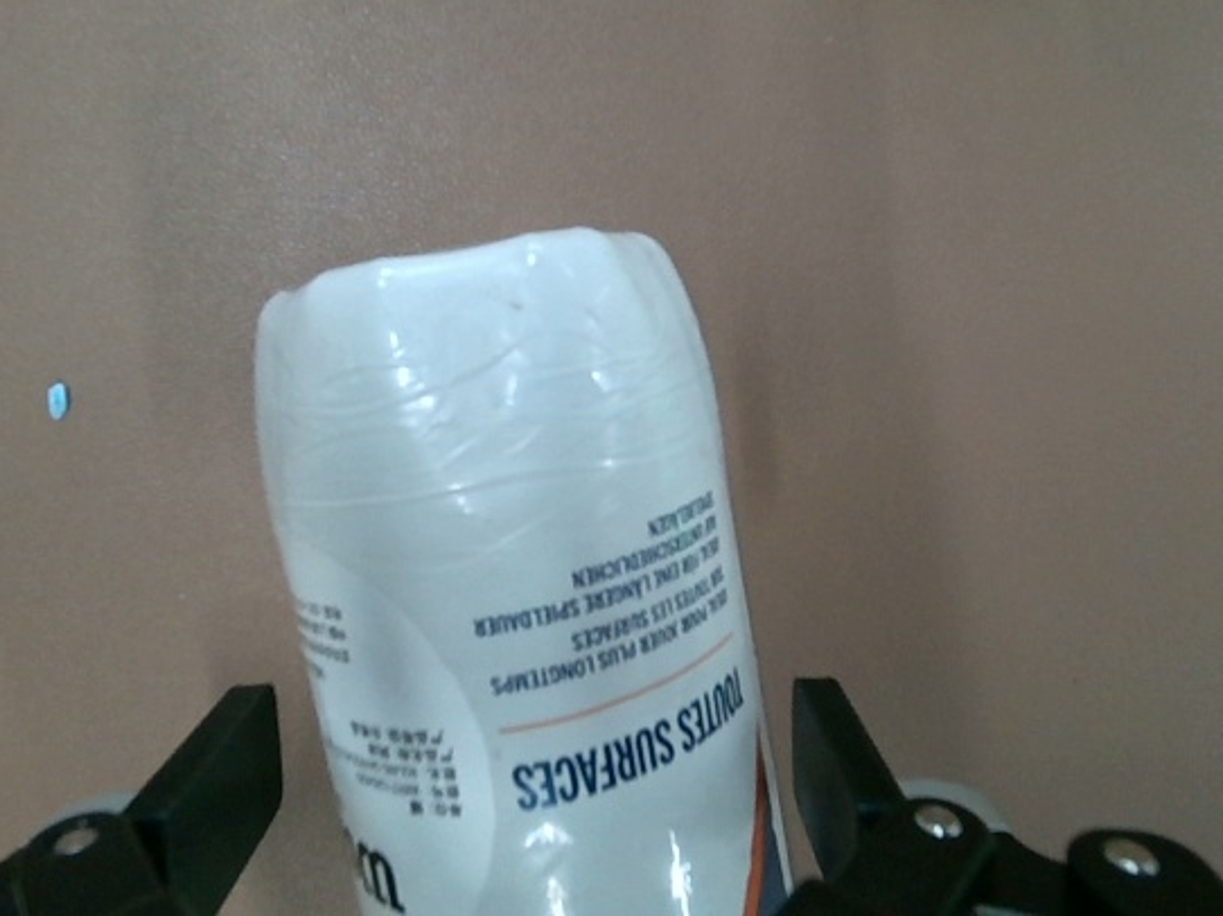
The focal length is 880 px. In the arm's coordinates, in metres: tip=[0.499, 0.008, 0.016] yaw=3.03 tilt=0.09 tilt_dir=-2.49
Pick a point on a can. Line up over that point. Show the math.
Can: at (511, 508)
Spot straight below the gripper: (536, 695)
Error right in the image ≈ -0.003 m
Error up in the image ≈ 0.045 m
Image right, in the arm's axes = (cos(yaw), sin(yaw)) = (cos(3.03), sin(3.03)) = (-0.994, 0.111)
Image up, in the arm's axes = (-sin(yaw), cos(yaw)) = (-0.111, -0.994)
Move = error right * image right + error up * image up = -0.003 * (-0.994, 0.111) + 0.045 * (-0.111, -0.994) = (-0.002, -0.045) m
New position = tip + move = (0.499, 0.008) + (-0.002, -0.045) = (0.497, -0.037) m
Distance to move = sqrt((-0.002)^2 + (-0.045)^2) = 0.045 m
Lined up already (within 0.02 m)? 0.045 >= 0.02, so no
